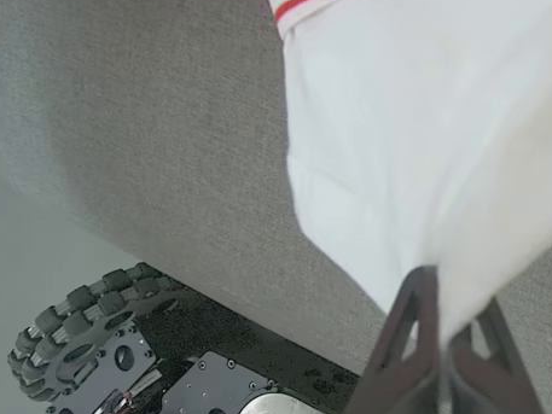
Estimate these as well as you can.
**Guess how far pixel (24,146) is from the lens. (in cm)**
37.9cm

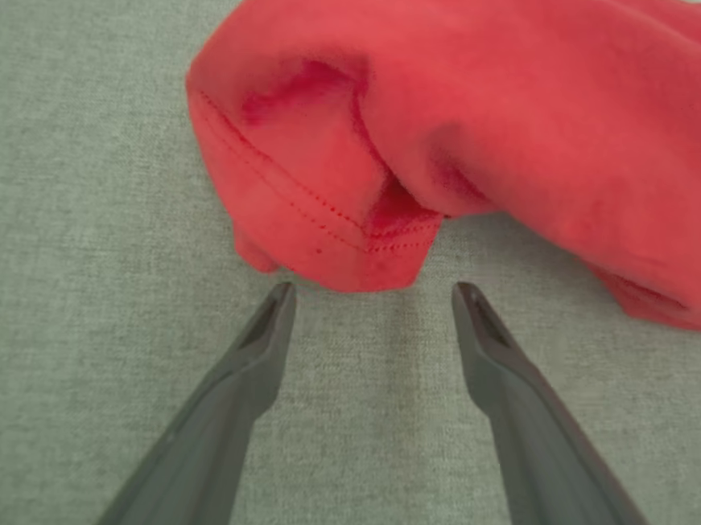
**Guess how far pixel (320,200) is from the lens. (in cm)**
8.9cm

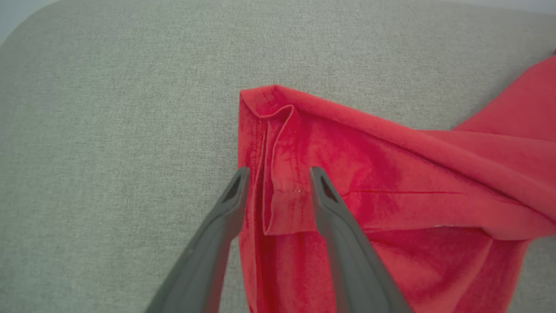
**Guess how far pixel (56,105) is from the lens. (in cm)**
17.0cm

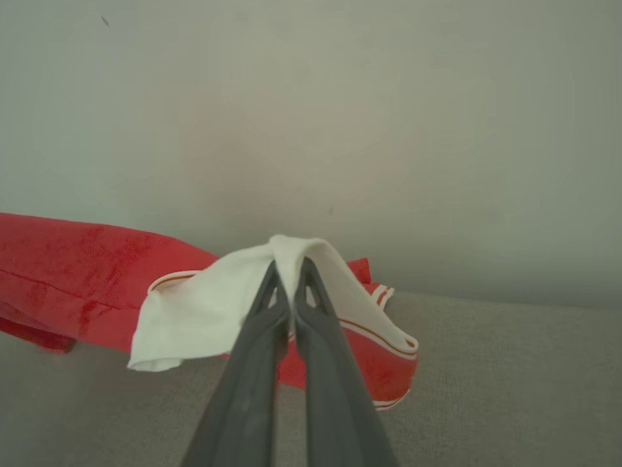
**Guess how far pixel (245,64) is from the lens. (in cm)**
27.7cm

